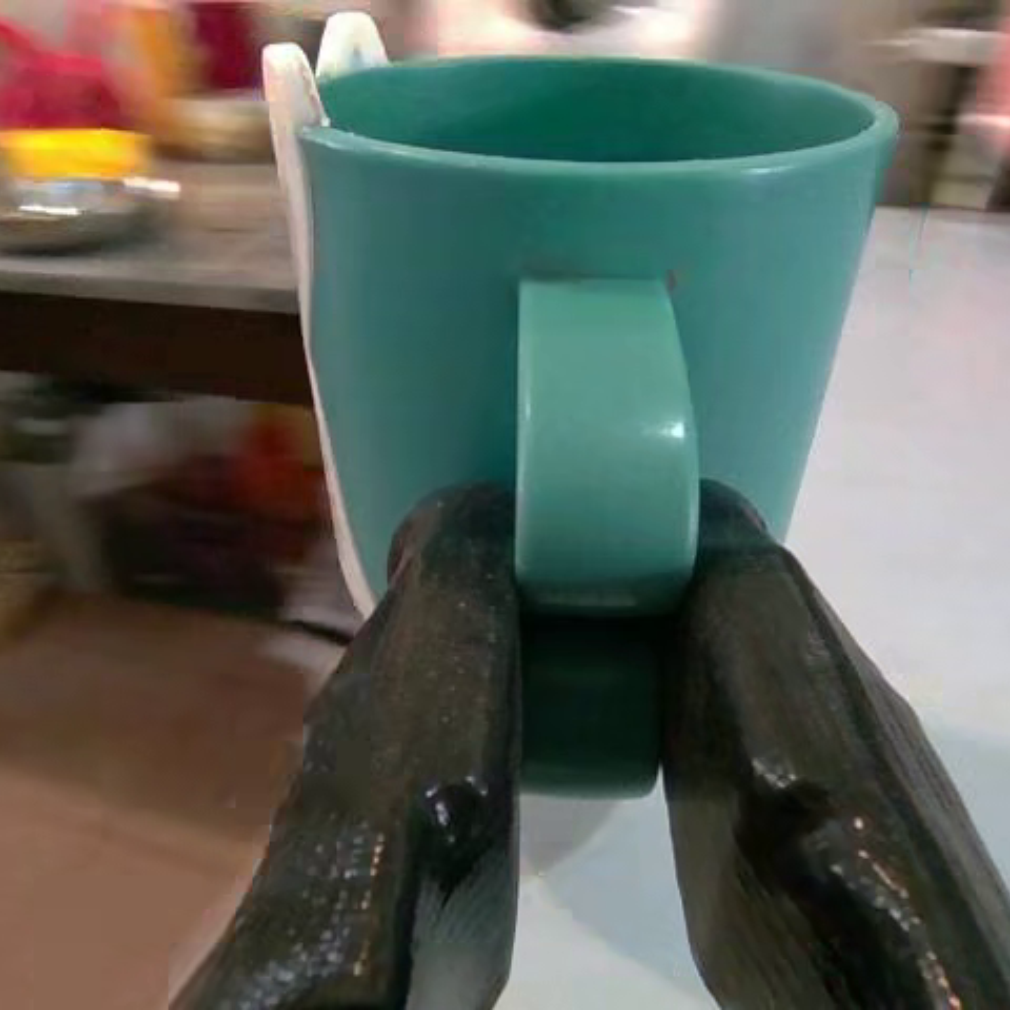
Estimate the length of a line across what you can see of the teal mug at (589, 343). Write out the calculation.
Real size: about 7.1 cm
Opposite edges: (302, 304), (826, 376)
Size in the image = sqrt((826 - 302)^2 + (376 - 304)^2) = 529 px
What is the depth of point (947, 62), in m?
0.787
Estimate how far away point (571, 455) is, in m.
0.070
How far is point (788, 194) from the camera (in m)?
0.087
